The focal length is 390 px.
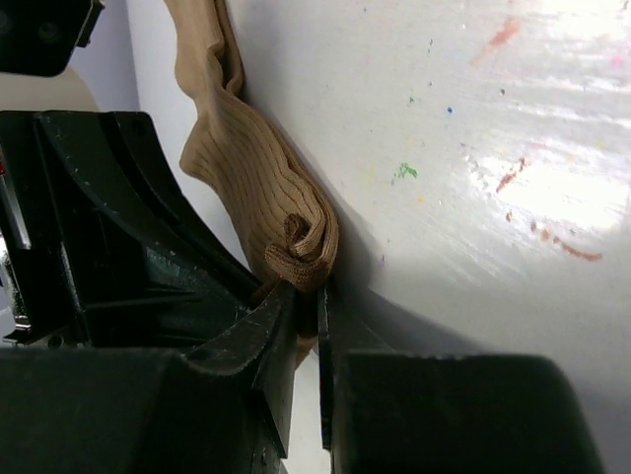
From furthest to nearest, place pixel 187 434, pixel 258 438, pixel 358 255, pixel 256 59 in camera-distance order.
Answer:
pixel 256 59
pixel 358 255
pixel 258 438
pixel 187 434

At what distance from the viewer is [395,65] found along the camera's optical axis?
0.329 feet

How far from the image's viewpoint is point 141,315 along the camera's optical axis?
167 mm

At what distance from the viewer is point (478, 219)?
0.086 metres

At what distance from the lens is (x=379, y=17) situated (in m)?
0.102

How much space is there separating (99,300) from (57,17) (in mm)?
115

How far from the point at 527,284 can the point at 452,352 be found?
0.031 metres

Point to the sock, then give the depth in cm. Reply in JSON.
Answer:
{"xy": [251, 168], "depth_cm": 17.2}

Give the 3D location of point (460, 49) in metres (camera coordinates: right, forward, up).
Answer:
(0.030, 0.083, 0.040)

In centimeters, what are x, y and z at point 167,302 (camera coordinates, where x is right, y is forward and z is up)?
(-6.5, 16.1, -2.8)

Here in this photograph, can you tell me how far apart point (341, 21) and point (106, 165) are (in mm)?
103

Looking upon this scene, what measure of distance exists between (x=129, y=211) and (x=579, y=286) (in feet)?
0.470

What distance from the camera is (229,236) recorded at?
0.862 feet

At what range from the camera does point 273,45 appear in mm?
159

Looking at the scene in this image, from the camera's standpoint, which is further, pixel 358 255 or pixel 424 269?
pixel 358 255

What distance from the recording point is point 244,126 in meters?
0.174

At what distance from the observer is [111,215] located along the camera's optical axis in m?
0.142

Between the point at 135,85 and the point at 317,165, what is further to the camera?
the point at 135,85
